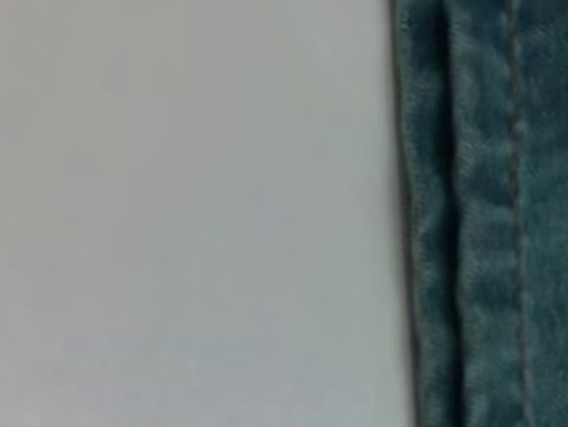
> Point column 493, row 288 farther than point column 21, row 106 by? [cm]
about 4.6 centimetres
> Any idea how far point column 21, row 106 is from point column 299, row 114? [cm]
about 4.3 centimetres
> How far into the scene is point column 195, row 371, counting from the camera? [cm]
about 15.3 centimetres
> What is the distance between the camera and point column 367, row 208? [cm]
about 17.6 centimetres
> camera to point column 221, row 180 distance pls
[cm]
about 15.9 centimetres
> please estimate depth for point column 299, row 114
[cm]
about 16.9 centimetres
